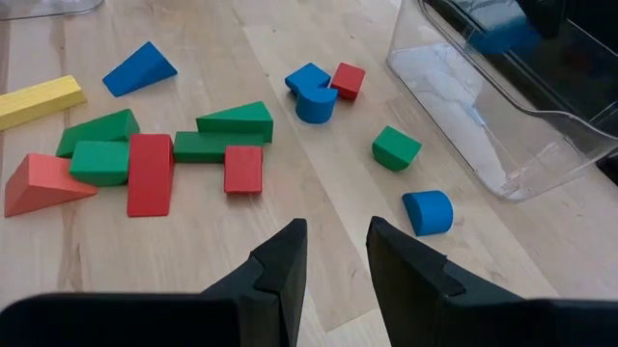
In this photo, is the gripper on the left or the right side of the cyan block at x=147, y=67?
Right
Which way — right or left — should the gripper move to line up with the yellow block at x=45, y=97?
Left
